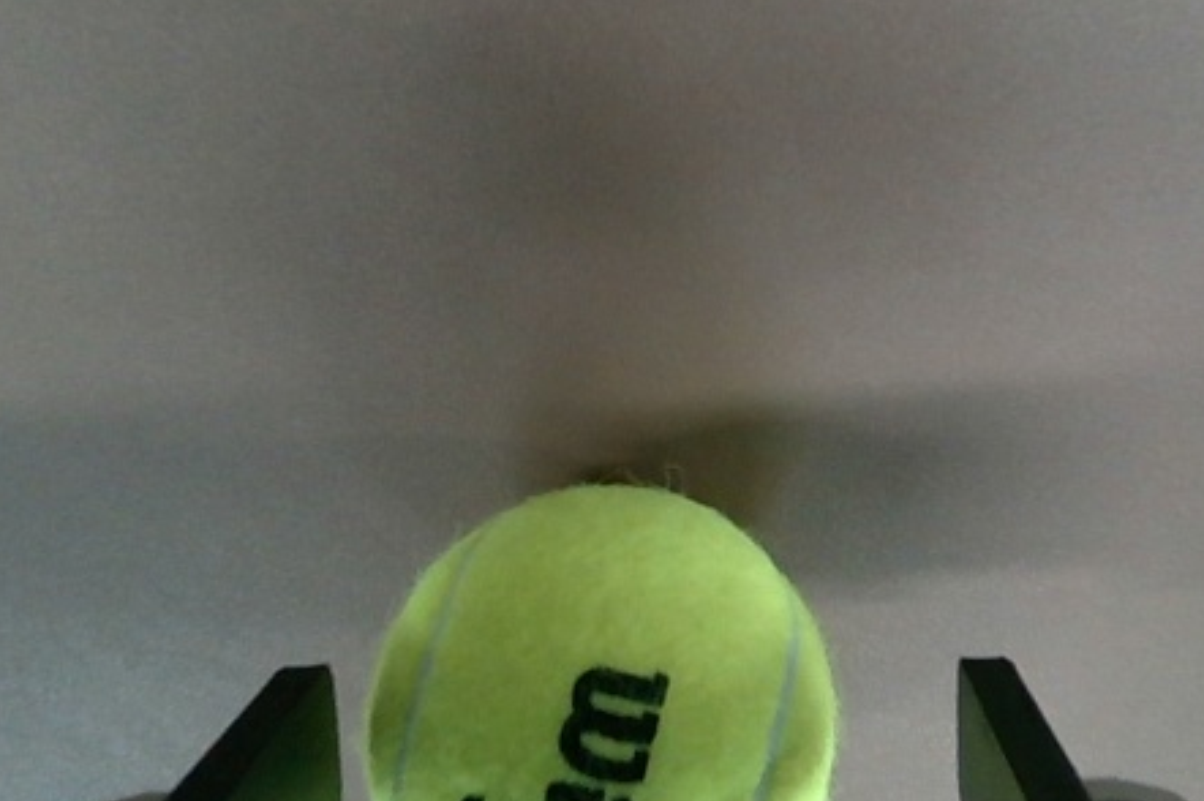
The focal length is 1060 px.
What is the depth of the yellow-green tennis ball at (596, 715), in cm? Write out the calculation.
True span ~ 6.0 cm
Opposite edges: (371, 715), (834, 715)
Span in pixels = 834 - 371 = 463 px
Depth = focal length * true span / span in pixels = 1060 * 6.0 / 463 = 13.7 cm
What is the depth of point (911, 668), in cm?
19.8
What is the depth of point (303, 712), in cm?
13.7
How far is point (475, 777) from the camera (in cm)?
12.7
